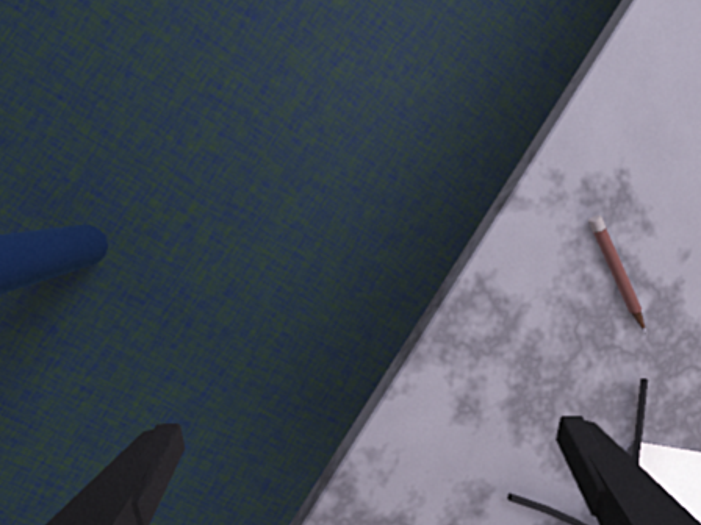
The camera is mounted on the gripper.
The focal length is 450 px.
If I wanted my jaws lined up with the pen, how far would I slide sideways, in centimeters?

Best guess: 20.8 cm to the right.

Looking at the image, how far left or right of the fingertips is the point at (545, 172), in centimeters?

Around 14.5 cm to the right.

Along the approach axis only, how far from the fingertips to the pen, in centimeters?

About 24.6 cm, forward only.

